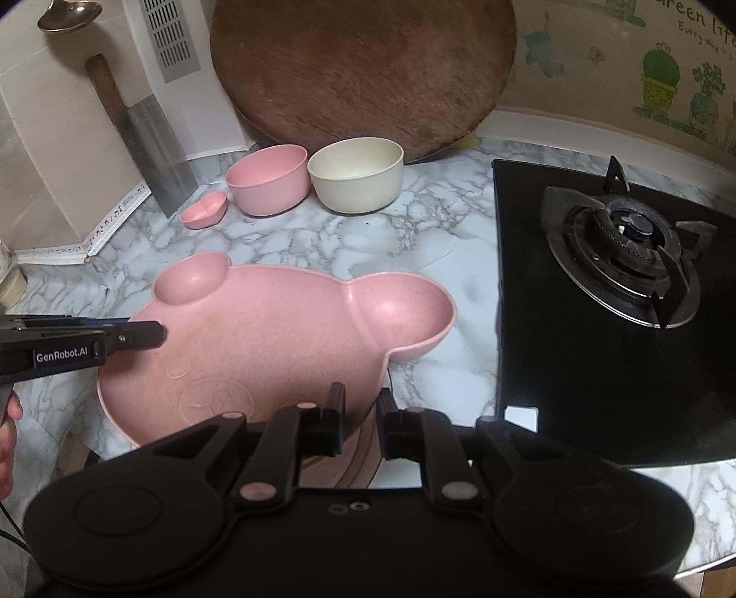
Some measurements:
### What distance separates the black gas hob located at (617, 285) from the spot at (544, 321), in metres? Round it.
0.09

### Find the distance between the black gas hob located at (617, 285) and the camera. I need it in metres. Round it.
0.25

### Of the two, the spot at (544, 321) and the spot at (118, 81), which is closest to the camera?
spot at (544, 321)

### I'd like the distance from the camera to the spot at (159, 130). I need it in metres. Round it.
0.41

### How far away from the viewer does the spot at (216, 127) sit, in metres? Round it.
0.44

